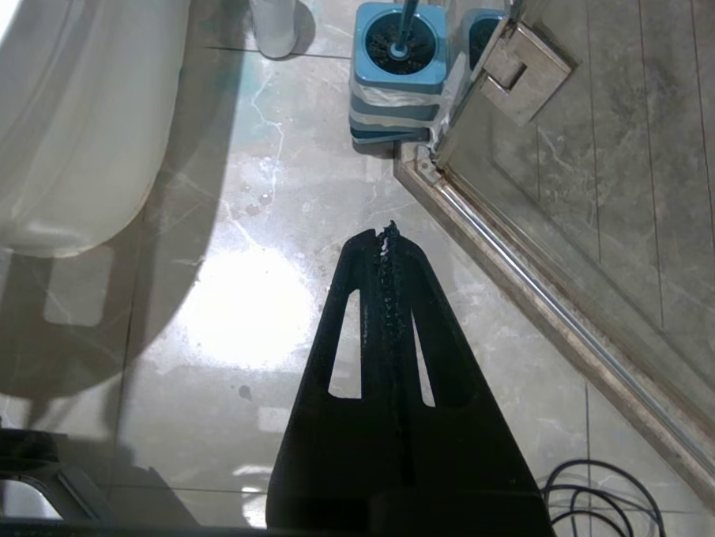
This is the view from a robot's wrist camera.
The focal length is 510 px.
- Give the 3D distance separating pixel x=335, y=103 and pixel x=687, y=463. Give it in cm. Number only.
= 63.0
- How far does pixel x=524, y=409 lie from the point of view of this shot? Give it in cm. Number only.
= 64.8
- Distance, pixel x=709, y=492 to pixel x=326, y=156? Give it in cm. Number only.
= 62.0
